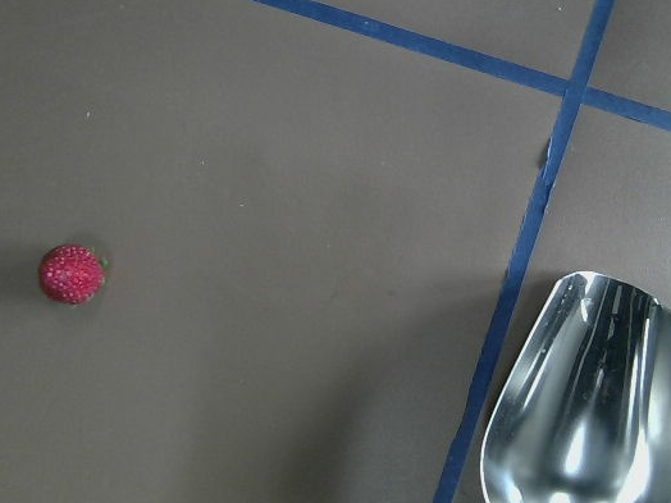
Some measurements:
the strawberry measured width (metres) = 0.032
depth at the strawberry (metres) = 0.307
